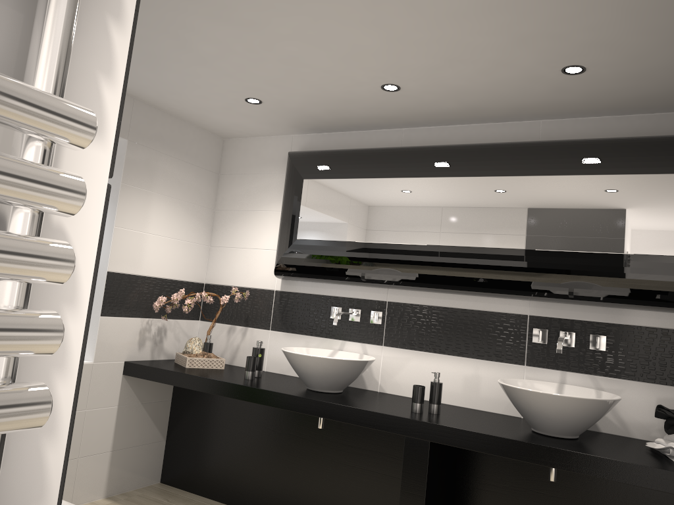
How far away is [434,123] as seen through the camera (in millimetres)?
3642

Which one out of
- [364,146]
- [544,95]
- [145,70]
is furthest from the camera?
[364,146]

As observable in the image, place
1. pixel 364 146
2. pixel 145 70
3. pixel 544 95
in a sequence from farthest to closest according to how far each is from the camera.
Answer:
1. pixel 364 146
2. pixel 145 70
3. pixel 544 95

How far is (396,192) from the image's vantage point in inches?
136

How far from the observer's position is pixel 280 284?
13.3 ft

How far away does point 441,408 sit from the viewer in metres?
3.20

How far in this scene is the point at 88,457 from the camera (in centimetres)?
353

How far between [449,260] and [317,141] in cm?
139

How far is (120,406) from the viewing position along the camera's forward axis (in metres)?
3.73

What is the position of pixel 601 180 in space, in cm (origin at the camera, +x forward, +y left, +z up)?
(292, -132, 27)

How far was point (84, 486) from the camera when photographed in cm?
351

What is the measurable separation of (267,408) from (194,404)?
612 mm

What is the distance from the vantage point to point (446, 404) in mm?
3375

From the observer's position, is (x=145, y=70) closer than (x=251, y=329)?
Yes

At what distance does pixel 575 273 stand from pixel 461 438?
1007mm

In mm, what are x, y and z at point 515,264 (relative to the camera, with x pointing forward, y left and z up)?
(3073, -938, -165)

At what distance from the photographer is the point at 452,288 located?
3.32m

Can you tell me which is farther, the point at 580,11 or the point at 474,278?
the point at 474,278

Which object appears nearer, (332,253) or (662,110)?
(662,110)

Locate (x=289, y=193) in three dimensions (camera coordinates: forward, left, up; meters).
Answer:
(3.85, 0.31, 0.26)

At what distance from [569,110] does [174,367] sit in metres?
2.82

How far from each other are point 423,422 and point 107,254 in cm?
217

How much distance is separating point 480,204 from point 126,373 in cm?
243
